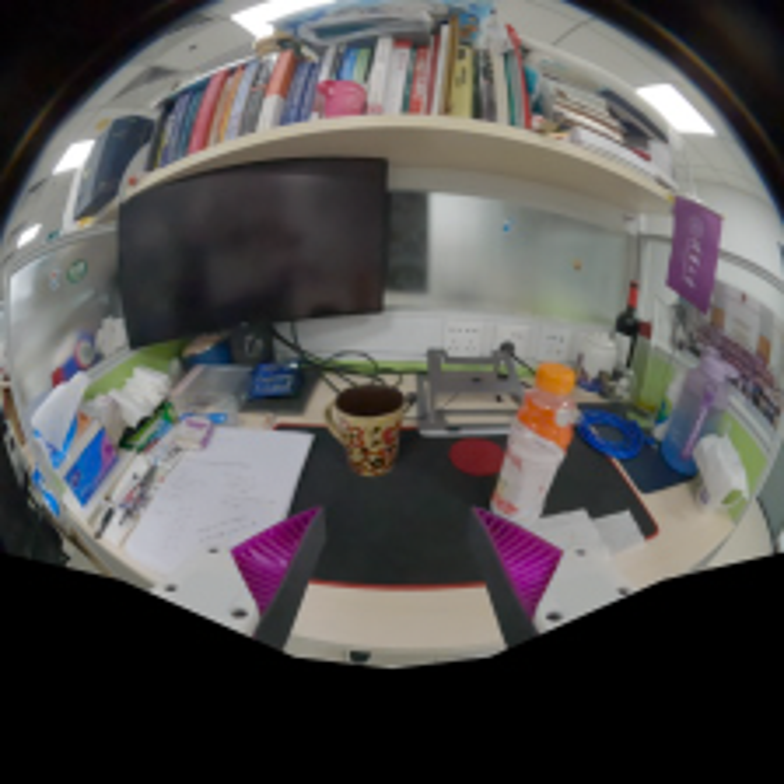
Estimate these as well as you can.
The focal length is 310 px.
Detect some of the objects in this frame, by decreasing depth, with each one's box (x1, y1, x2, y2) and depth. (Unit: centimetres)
blue cable coil: [578, 410, 644, 458], 52.5 cm
red round coaster: [448, 438, 504, 476], 45.0 cm
black computer monitor: [119, 158, 388, 346], 44.9 cm
white paper sheet: [126, 427, 312, 574], 37.3 cm
patterned mug: [326, 385, 406, 476], 35.4 cm
black desk mat: [280, 427, 658, 584], 33.9 cm
plastic bottle with orange cap: [490, 364, 578, 525], 25.6 cm

